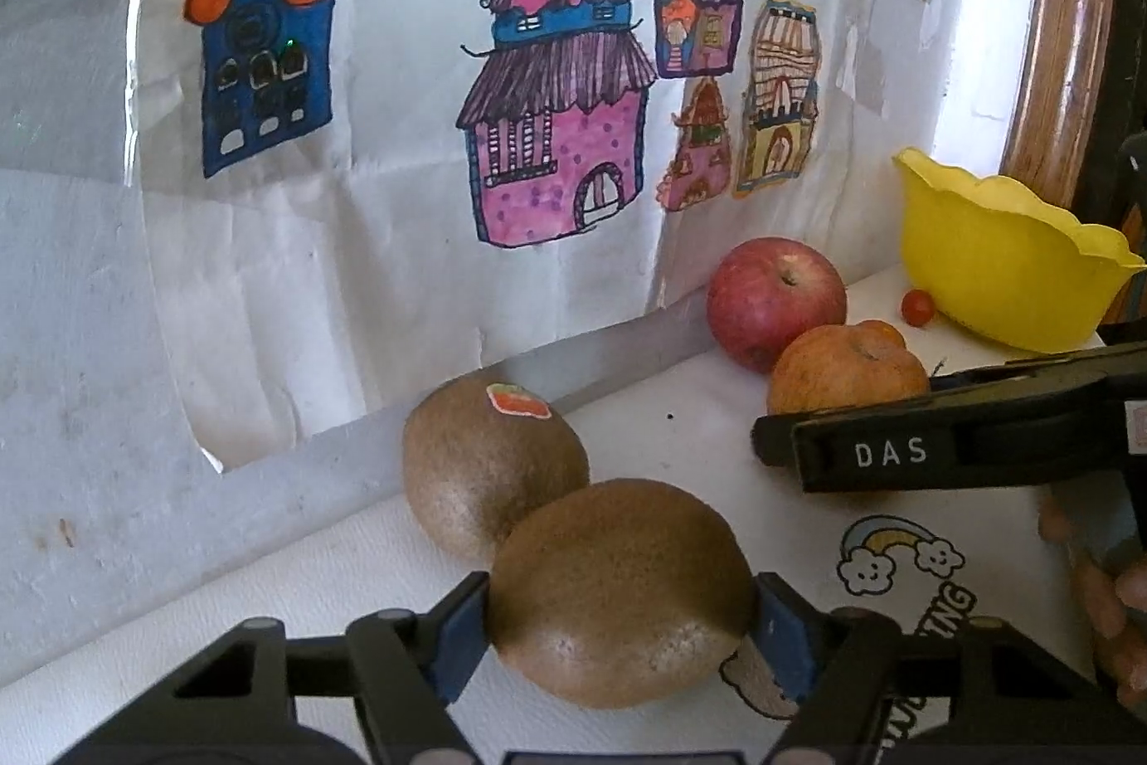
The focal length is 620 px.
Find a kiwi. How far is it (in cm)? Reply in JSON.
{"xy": [619, 594], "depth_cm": 12.1}
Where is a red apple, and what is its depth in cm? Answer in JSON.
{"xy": [771, 287], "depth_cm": 26.4}
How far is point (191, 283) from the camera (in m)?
0.12
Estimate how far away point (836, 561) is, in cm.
19.9
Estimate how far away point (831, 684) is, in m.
0.07
